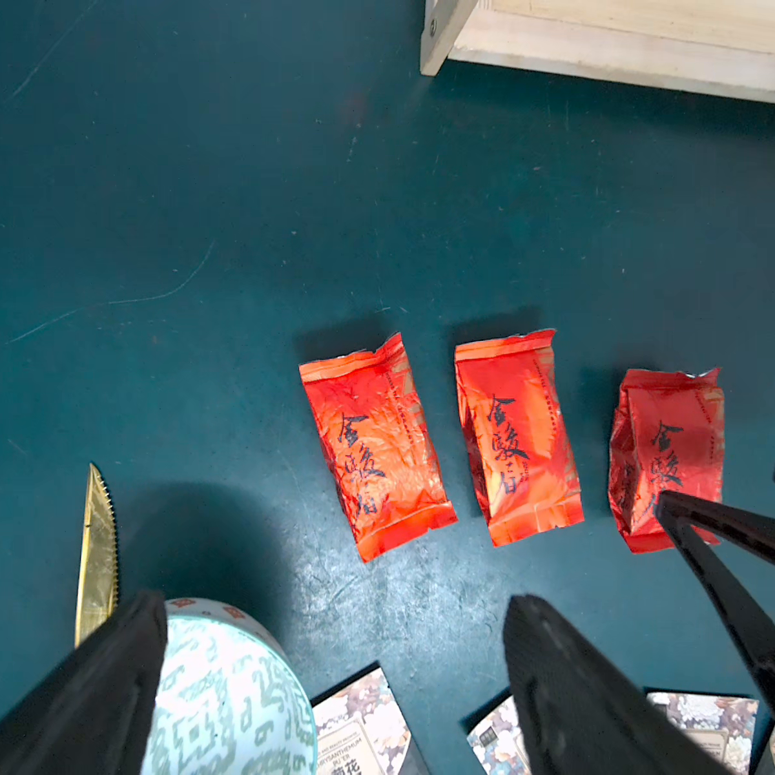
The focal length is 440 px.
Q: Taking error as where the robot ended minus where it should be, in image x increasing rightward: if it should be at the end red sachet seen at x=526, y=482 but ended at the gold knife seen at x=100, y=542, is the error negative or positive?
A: negative
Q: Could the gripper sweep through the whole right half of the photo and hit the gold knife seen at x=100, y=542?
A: no
